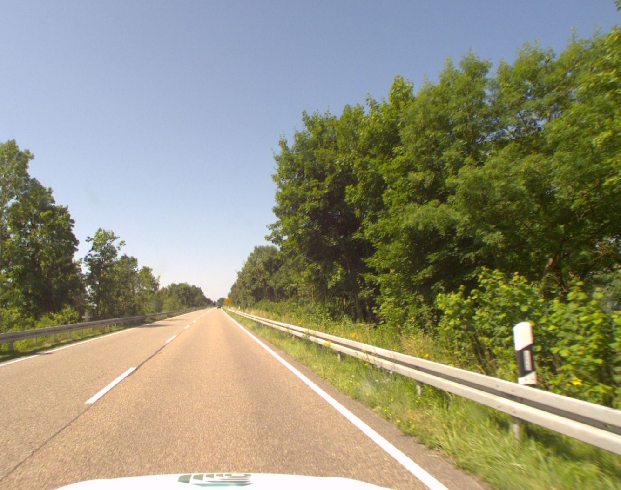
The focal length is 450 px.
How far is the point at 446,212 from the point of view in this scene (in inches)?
577

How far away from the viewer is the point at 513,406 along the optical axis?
4521mm

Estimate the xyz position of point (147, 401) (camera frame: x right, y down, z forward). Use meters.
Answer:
(-2.56, 2.43, 6.52)

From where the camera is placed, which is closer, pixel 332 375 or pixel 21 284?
pixel 332 375

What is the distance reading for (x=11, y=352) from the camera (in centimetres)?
1295

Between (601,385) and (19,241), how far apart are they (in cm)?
4005

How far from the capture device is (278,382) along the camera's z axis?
8537 millimetres

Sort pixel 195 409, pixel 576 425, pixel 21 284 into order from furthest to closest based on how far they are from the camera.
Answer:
pixel 21 284 → pixel 195 409 → pixel 576 425

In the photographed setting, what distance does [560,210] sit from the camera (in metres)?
15.5

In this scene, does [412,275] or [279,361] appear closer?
[279,361]

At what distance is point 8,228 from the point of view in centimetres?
3599

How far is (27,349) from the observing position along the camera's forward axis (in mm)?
14242

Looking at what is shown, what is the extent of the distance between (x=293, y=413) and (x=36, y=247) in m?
39.5

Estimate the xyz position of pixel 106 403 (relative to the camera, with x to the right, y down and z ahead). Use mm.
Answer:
(-3169, 2426, 6328)

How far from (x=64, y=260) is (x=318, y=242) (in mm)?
21018

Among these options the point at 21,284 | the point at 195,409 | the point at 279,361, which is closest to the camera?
the point at 195,409

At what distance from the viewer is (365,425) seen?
223 inches

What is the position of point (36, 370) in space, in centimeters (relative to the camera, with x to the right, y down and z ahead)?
(-662, 297, 959)

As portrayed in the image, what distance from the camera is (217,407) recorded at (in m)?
6.26

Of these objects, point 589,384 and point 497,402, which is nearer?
point 497,402

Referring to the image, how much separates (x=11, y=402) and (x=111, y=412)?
2030 millimetres

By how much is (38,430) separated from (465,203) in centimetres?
1283

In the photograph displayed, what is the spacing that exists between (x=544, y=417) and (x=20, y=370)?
10687 mm
